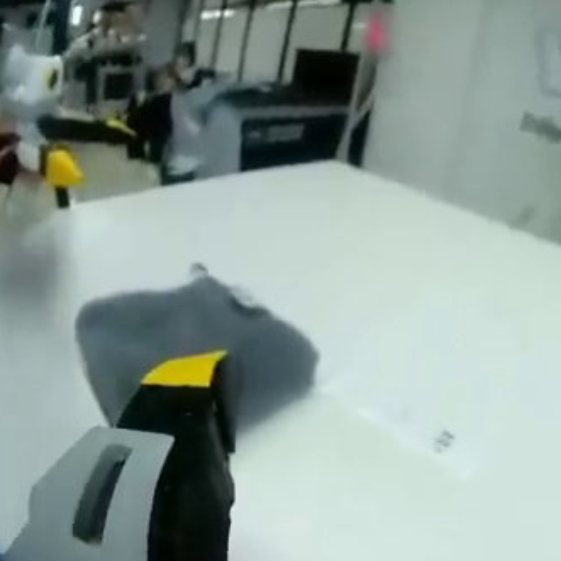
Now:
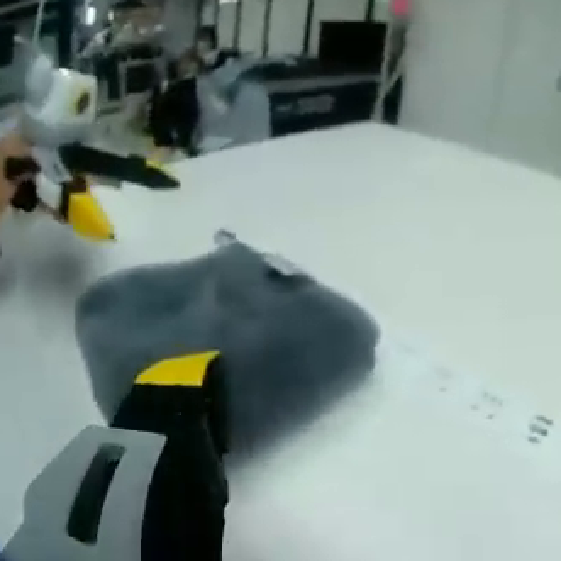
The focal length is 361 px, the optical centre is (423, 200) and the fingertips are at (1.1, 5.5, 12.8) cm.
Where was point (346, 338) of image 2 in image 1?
[292, 361]
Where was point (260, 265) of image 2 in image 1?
[226, 297]
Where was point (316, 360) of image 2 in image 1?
[266, 380]
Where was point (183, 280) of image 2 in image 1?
[164, 305]
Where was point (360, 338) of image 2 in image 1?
[303, 362]
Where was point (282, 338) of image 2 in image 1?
[241, 359]
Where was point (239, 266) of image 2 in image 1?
[210, 297]
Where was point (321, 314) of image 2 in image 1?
[273, 340]
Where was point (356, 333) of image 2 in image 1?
[300, 357]
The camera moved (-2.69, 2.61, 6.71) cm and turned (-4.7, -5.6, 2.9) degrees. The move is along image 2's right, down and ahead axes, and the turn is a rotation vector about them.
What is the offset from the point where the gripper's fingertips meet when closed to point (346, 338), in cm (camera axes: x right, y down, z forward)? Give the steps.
In image 1: (292, 361)
Lens distortion: too large to triangulate
Depth ~ 21.8 cm
Right of the camera ~ -5.0 cm
Down from the camera ~ 8.9 cm
From the fingertips = (right, down, depth) - fingertips = (-5.0, 8.9, 21.8) - (1.1, 5.5, 12.8) = (-6.1, 3.4, 9.0) cm
Is that point where the fingertips would close? no
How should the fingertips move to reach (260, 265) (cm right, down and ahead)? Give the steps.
In image 1: (226, 297)
Lens distortion: too large to triangulate
Depth ~ 25.8 cm
Right of the camera ~ -12.8 cm
Down from the camera ~ 5.1 cm
From the fingertips = (right, down, depth) - fingertips = (-12.8, 5.1, 25.8) - (1.1, 5.5, 12.8) = (-13.9, -0.4, 13.0) cm
Is that point where the fingertips would close? no
